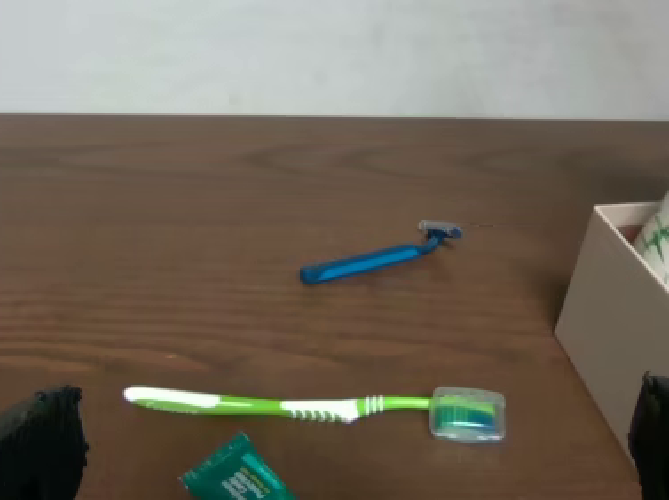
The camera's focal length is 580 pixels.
How deep is the green tube at column 233, row 481 relative to the fingertips, in the gripper's pointing direction?
10.1 cm
How much should the claw move across and up or down to aim at the green tube at column 233, row 481?
Left 4.9 cm, down 14.6 cm
